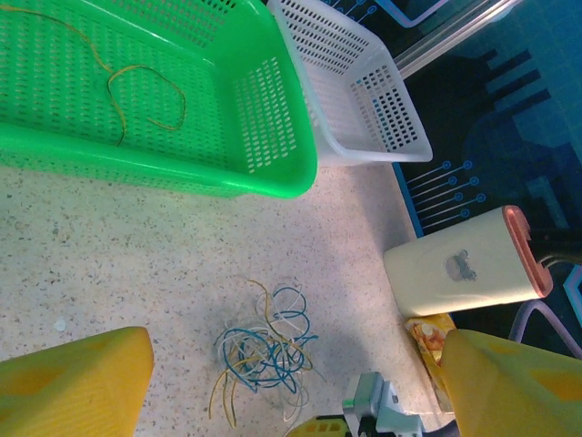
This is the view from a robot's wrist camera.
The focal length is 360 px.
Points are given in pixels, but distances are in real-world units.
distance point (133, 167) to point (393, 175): 0.621 meters
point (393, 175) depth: 0.760 meters
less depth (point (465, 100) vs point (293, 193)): Point (293, 193)
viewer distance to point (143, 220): 0.325 meters
